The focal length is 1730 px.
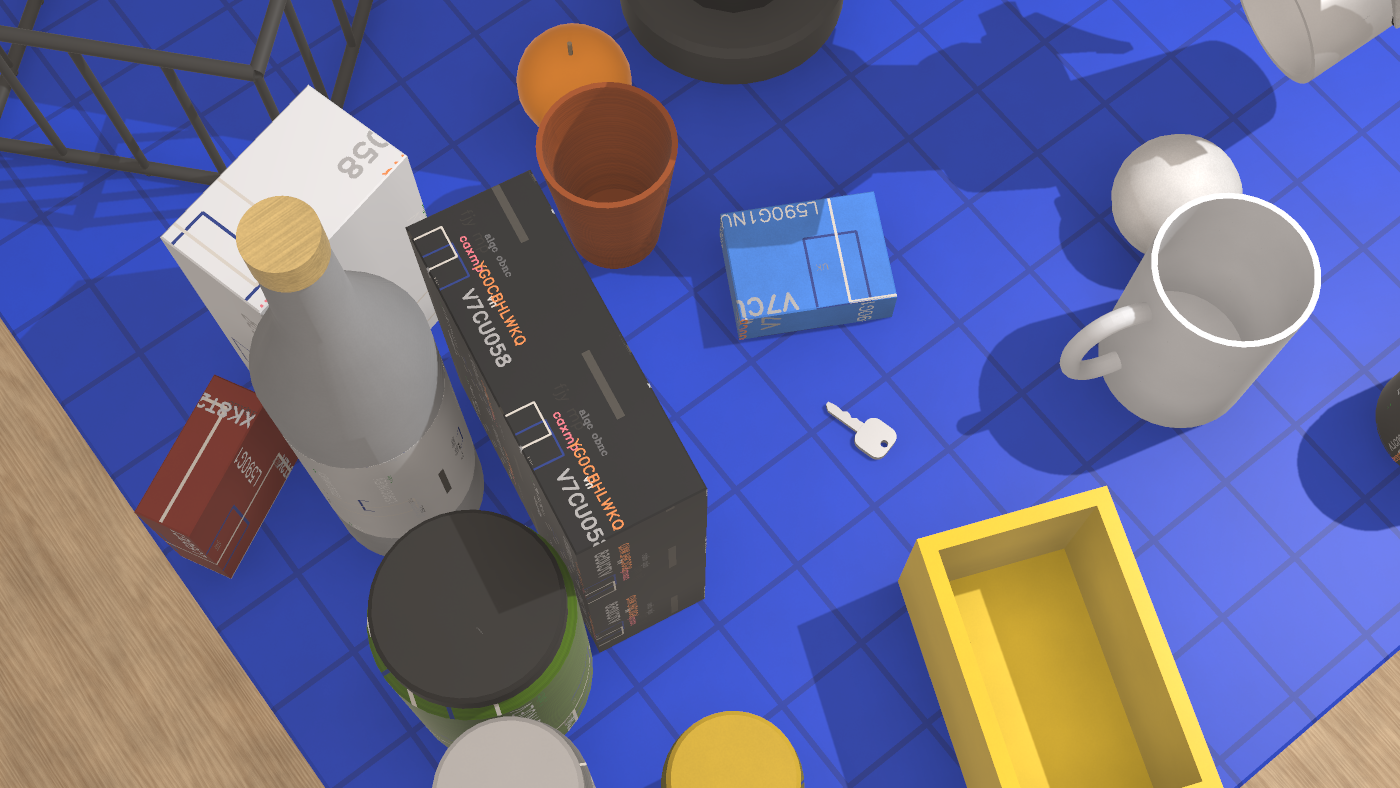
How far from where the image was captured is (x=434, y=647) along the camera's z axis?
28.12 inches

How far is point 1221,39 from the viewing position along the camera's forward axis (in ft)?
3.233

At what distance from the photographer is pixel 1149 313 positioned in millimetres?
822

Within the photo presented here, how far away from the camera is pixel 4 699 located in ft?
5.790

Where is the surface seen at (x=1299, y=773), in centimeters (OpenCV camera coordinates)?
(60.3, 38.2, 174.3)

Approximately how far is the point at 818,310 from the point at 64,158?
0.421m

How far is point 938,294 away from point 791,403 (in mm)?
101

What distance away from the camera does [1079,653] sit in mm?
860

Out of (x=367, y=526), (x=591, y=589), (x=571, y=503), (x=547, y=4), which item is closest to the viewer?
(x=571, y=503)

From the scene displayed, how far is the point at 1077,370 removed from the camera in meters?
0.865

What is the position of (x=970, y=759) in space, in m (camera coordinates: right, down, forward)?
(0.127, 0.172, 0.814)

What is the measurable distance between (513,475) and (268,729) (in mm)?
1017

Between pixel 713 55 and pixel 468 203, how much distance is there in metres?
0.253

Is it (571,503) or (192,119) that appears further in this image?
(192,119)

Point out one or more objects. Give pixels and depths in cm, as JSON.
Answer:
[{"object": "bottle", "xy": [354, 381], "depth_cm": 68.3}, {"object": "box", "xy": [218, 478], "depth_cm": 80.9}]

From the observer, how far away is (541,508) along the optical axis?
2.480ft

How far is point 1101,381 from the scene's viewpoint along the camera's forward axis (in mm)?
913

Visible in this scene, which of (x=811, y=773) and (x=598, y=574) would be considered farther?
(x=811, y=773)
